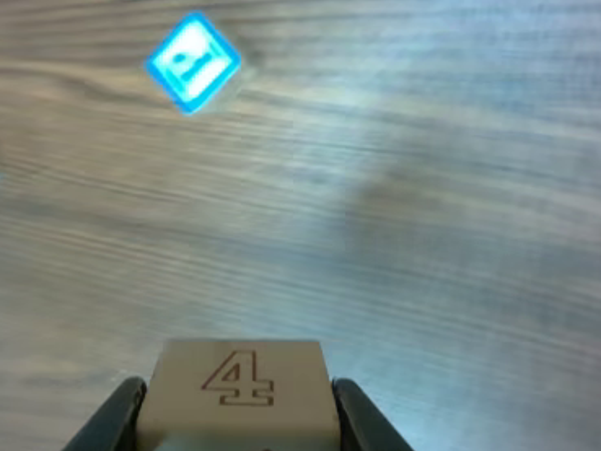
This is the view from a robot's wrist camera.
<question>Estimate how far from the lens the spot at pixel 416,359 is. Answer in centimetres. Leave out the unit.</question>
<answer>24.5</answer>
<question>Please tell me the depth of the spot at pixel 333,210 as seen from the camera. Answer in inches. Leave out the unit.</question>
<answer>9.4</answer>
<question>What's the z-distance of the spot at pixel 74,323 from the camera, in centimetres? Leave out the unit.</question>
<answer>27.9</answer>
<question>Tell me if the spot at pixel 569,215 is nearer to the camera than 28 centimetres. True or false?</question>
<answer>True</answer>
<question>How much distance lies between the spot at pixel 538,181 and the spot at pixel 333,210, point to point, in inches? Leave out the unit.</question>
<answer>3.2</answer>
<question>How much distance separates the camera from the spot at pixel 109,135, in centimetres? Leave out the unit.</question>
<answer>25.4</answer>
